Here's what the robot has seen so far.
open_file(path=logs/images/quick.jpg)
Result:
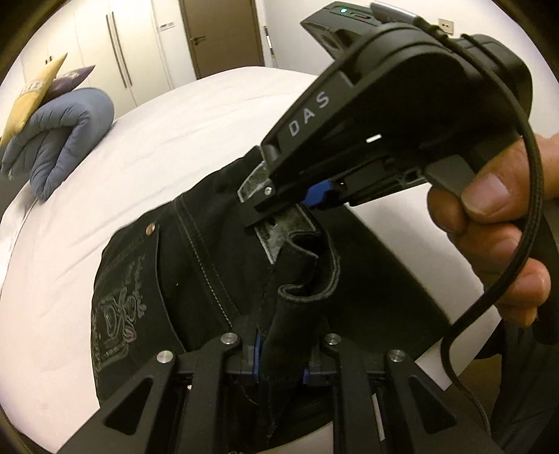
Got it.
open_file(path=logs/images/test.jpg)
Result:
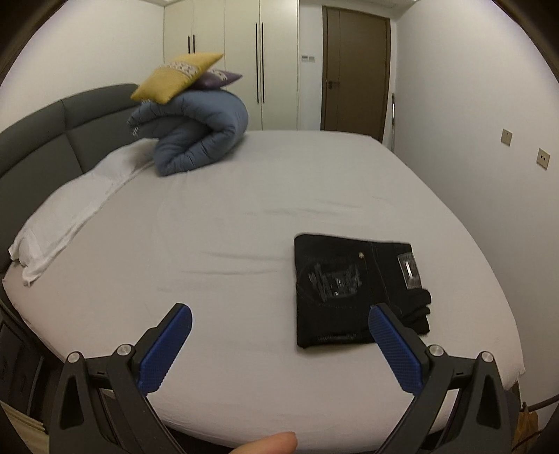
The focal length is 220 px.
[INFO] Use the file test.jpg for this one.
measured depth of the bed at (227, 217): 57.2 centimeters
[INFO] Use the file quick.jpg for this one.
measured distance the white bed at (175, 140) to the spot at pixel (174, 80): 229.8 centimeters
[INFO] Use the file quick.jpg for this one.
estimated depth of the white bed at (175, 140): 38.7 centimeters
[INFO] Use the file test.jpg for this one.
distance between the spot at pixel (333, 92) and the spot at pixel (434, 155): 144.5 centimeters
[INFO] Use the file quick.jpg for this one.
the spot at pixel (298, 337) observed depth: 7.7 centimeters
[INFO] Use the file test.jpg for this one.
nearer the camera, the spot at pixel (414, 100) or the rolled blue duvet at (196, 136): the rolled blue duvet at (196, 136)
